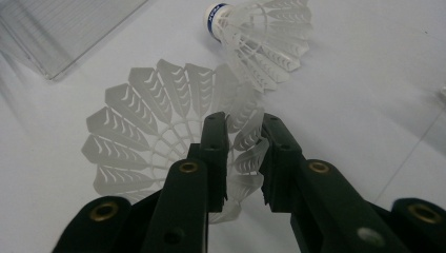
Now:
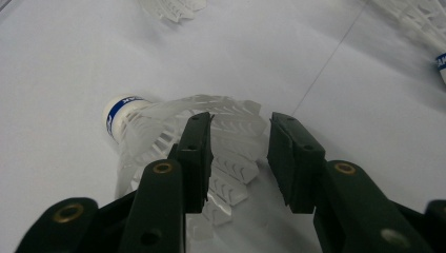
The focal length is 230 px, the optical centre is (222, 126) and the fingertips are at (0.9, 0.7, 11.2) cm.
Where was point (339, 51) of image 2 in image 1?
[419, 148]
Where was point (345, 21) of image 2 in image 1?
[425, 119]
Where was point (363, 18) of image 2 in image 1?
[442, 119]
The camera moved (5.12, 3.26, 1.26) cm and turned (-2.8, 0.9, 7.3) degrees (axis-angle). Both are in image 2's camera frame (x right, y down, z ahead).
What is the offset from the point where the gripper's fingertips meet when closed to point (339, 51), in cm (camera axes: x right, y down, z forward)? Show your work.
In image 1: (419, 148)
Lens distortion: small
With the camera's turn undone = (419, 148) rotated by (2.8, -0.9, -7.3) degrees = (413, 112)
Shift in x = 413 - 339 = 74 px
Pixels from centre = 413 - 222 = 191 px
Depth = (focal length * move right - pixels from centre * move ahead) / shift = (230 * 5.12 - 191 * 1.26) / 74 = (1177.6 - 240.66) / 74 = 936.94 / 74 = 12.7 cm
Right of the camera = (x - centre x) * depth / focal length = (339 - 222) * 12.7 / 230 = 6.5 cm
Down from the camera = (y - centre y) * depth / focal length = (51 - 126) * 12.7 / 230 = -4.1 cm
From the fingertips = (right, down, depth) - fingertips = (6.5, -4.1, 12.7) - (0.9, 0.7, 11.2) = (5.6, -4.8, 1.5) cm
Would the fingertips close on that exact spot? no
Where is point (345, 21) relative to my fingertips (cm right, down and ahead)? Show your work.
In image 1: (425, 119)
Lens distortion: small
With the camera's turn undone = (425, 119) rotated by (2.8, -0.9, -7.3) degrees = (417, 83)
Shift in x = 417 - 345 = 72 px
Pixels from centre = 417 - 222 = 195 px
Depth = (focal length * move right - pixels from centre * move ahead) / shift = (230 * 5.12 - 195 * 1.26) / 72 = (1177.6 - 245.7) / 72 = 931.9 / 72 = 12.9 cm
Right of the camera = (x - centre x) * depth / focal length = (345 - 222) * 12.9 / 230 = 6.9 cm
Down from the camera = (y - centre y) * depth / focal length = (21 - 126) * 12.9 / 230 = -5.9 cm
From the fingertips = (right, down, depth) - fingertips = (6.9, -5.9, 12.9) - (0.9, 0.7, 11.2) = (6.0, -6.6, 1.7) cm
Would the fingertips close on that exact spot? no
